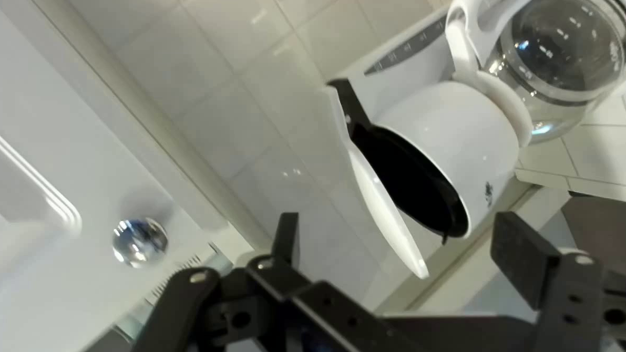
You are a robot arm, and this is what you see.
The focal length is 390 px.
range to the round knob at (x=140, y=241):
24.1 cm
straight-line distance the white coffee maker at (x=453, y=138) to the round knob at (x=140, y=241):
25.2 cm
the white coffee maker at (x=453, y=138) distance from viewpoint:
32.5 cm
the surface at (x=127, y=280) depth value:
25.7 cm
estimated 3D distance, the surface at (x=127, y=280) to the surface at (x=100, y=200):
5.6 cm
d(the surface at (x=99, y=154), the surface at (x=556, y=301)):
24.7 cm
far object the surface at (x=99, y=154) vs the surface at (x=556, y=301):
The surface at (x=99, y=154)
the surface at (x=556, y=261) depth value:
12.2 cm
